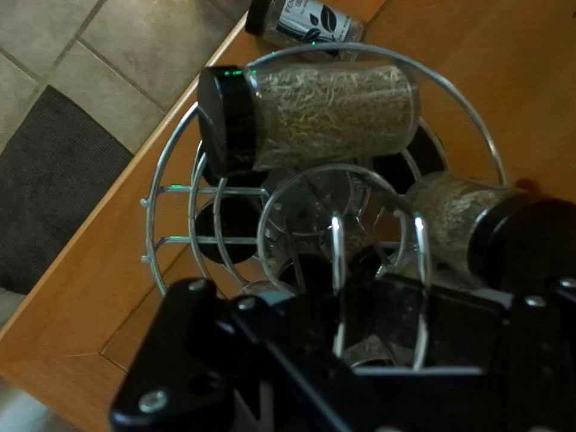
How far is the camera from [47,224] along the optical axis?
1.264m

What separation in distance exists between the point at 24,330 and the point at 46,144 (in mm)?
966

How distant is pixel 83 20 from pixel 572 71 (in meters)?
1.177

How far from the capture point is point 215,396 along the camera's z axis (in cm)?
8.7

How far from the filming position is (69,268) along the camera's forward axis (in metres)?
0.405

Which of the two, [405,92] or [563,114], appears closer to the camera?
[405,92]

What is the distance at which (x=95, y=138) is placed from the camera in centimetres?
122.8

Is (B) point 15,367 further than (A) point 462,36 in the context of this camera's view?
Yes

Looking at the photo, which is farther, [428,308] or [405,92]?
[405,92]

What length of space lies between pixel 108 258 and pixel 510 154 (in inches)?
15.03

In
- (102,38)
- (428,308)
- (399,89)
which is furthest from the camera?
(102,38)

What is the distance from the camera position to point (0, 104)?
47.37 inches

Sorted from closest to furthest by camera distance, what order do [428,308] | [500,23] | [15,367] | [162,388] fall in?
[162,388] → [428,308] → [500,23] → [15,367]

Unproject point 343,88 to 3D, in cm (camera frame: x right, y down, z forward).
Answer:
(2.3, -5.4, 18.7)

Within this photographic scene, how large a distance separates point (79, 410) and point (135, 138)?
925mm

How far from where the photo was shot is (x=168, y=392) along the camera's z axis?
0.284 feet

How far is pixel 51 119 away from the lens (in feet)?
3.984

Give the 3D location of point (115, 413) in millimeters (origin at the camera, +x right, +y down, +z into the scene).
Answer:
(-31, 36, 80)

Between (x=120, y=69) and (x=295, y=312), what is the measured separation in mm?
1248

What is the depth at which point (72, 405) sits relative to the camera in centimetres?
43.2

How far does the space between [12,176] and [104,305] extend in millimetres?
1044

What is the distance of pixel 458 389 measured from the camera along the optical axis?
0.089 m

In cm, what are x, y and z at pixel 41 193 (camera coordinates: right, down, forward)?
(-70.2, -6.4, 124.9)
